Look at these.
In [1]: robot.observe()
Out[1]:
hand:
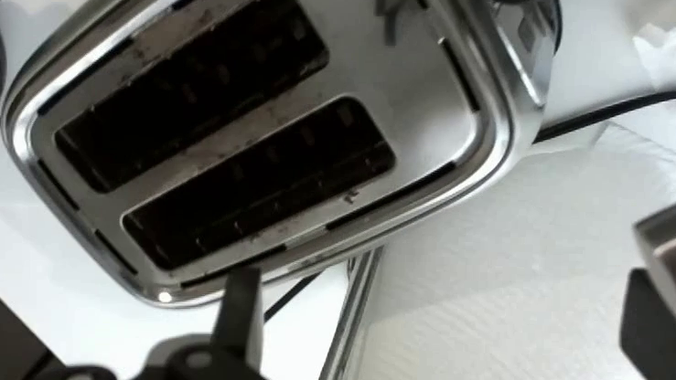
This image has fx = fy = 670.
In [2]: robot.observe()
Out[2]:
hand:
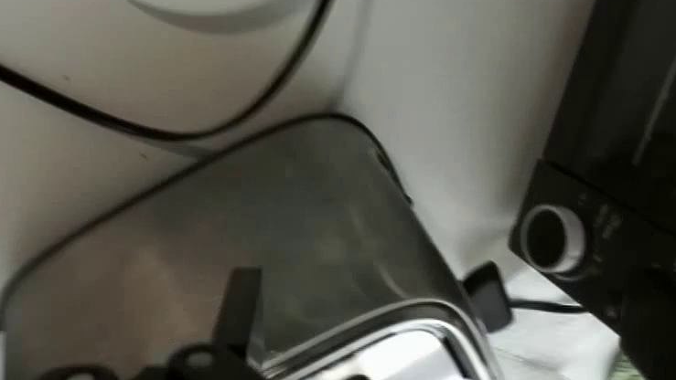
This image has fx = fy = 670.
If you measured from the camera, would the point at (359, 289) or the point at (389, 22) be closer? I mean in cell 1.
Looking at the point at (359, 289) and the point at (389, 22), the camera sits closer to the point at (389, 22).

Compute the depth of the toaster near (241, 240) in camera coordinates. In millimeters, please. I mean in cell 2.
Measured from the camera, the toaster near (241, 240) is 327 mm away.

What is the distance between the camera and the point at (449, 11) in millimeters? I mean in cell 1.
The picture puts the point at (449, 11) at a depth of 240 mm.

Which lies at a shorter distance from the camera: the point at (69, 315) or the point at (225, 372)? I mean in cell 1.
Between the point at (69, 315) and the point at (225, 372), the one that comes first in depth is the point at (225, 372).

